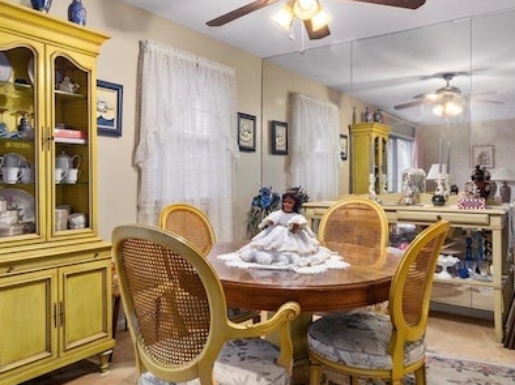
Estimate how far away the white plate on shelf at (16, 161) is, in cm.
234.3
